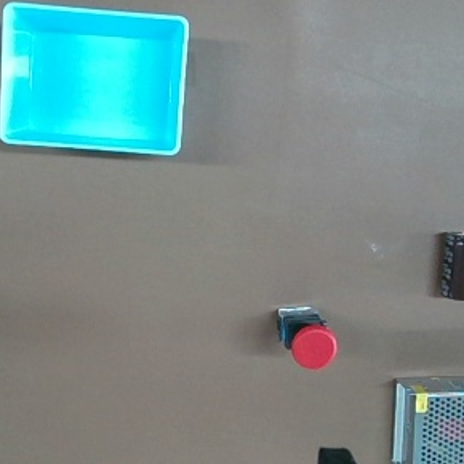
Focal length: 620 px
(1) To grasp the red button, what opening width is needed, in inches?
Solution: 1.5 in
